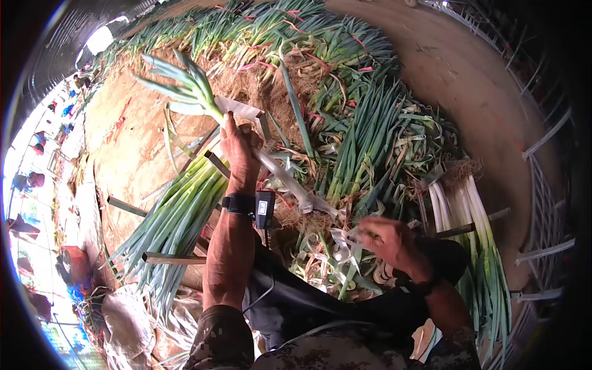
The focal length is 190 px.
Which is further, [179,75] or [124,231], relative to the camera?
[124,231]

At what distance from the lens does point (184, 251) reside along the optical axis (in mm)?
565

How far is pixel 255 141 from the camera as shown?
14.57 inches

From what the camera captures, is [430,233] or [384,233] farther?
[430,233]

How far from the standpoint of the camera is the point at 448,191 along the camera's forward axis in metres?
0.615

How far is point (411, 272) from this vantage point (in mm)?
263

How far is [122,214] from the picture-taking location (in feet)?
3.115

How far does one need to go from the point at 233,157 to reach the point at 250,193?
3.03 inches

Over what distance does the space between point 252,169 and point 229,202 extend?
0.079 metres

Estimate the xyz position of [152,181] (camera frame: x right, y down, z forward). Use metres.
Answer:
(-0.944, -0.018, 1.017)

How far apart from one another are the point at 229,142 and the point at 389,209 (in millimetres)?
747

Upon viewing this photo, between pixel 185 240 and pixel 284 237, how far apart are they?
43.5 cm

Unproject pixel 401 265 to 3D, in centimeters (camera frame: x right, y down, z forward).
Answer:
(19.3, 14.6, 27.6)

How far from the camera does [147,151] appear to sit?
1130 millimetres

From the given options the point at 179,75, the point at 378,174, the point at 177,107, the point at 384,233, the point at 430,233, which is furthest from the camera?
the point at 378,174

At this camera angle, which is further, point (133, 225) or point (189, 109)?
point (133, 225)

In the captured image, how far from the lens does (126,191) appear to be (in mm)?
1029

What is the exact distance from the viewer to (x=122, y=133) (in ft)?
4.146

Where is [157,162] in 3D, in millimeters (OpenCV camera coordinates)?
(-954, -153, 1073)

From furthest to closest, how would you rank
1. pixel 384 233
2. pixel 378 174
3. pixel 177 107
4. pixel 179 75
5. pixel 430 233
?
pixel 378 174 → pixel 430 233 → pixel 177 107 → pixel 179 75 → pixel 384 233

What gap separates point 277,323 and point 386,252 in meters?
0.292

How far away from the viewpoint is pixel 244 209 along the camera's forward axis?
1.091ft

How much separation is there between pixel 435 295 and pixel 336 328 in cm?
23.9
